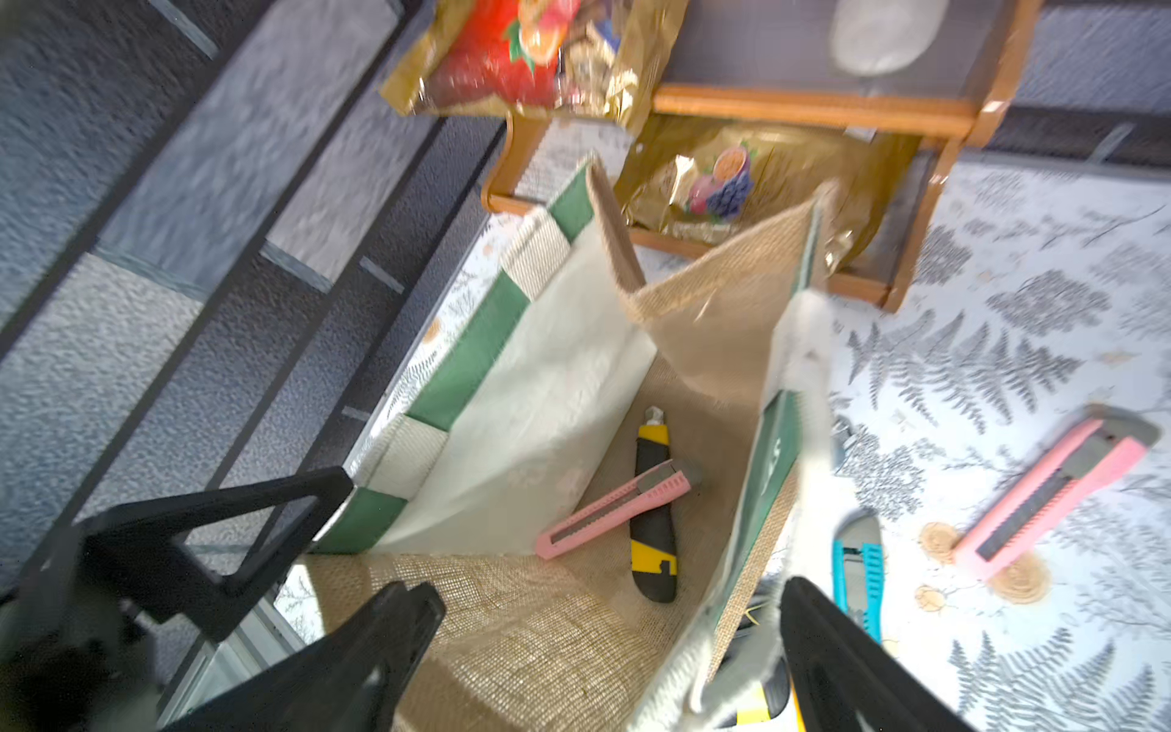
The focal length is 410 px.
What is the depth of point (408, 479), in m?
0.231
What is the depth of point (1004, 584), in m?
0.292
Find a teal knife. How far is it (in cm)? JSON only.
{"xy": [859, 582], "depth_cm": 30.8}
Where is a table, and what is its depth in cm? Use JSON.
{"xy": [1012, 635], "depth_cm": 28.2}
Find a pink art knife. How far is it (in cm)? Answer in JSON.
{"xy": [613, 509], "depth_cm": 36.0}
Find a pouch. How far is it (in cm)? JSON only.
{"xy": [545, 379], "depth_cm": 28.6}
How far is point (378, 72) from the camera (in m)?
0.457
